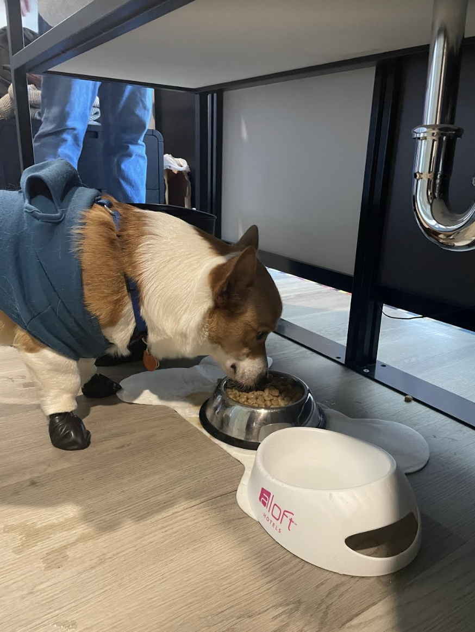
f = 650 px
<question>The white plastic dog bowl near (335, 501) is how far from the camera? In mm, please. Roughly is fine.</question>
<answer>804mm</answer>
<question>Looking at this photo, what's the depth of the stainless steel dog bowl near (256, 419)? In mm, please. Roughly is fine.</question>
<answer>1023mm</answer>
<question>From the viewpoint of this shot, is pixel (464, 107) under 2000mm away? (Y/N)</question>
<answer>Y</answer>
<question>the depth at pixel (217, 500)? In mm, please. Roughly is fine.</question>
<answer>925mm</answer>
